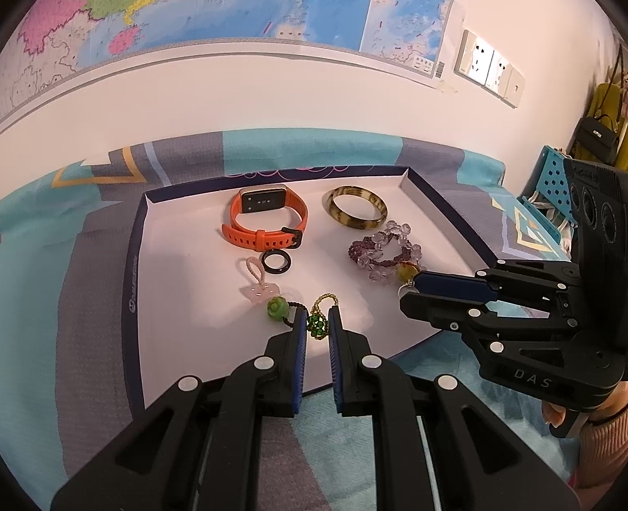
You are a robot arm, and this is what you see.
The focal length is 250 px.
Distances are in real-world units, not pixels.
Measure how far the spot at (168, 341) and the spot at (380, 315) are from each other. Somewhere around 14.5cm.
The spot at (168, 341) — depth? Somewhere near 12.9cm.
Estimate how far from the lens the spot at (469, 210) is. Roughly 29.9cm.
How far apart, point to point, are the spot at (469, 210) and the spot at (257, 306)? ~30.9cm
